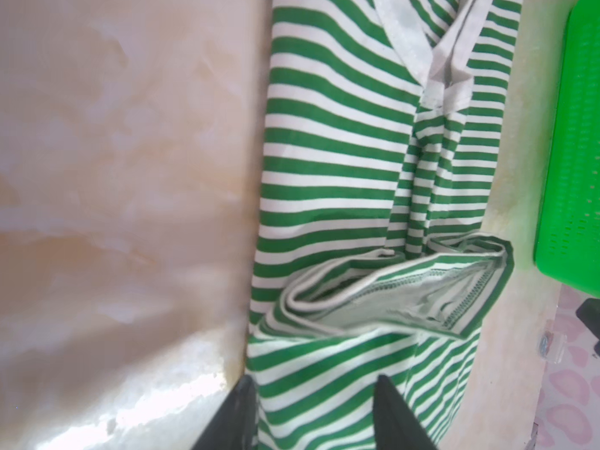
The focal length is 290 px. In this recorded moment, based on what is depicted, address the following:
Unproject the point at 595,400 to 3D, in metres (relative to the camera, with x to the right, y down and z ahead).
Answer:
(0.579, 0.321, 0.528)

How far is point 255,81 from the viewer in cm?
10.6

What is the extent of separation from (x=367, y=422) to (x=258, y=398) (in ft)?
0.20

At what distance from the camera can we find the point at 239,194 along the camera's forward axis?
0.360ft

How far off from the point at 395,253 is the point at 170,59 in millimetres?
120

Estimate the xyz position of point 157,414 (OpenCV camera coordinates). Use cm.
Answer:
(-5.0, 6.3, 10.4)

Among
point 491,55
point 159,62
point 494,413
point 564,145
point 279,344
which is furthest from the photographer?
point 494,413

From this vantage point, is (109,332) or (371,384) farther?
(371,384)

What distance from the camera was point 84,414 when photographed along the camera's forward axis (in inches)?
3.60

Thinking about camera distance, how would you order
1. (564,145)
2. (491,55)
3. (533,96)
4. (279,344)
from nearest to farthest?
1. (279,344)
2. (491,55)
3. (533,96)
4. (564,145)

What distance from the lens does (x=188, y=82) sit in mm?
94

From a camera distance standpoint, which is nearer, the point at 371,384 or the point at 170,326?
the point at 170,326

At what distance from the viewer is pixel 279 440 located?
0.395 feet

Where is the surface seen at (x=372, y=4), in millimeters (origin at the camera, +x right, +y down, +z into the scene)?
(28, -80, 110)

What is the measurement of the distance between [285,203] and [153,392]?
0.08m

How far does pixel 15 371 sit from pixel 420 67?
0.17 meters

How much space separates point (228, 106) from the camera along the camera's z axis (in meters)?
0.10

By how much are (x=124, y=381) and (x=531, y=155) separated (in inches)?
15.39

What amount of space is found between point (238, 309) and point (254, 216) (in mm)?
36

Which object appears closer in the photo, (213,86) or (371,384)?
(213,86)

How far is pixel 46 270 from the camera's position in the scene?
81 mm

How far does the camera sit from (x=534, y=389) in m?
0.50

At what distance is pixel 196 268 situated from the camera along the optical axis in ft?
0.34
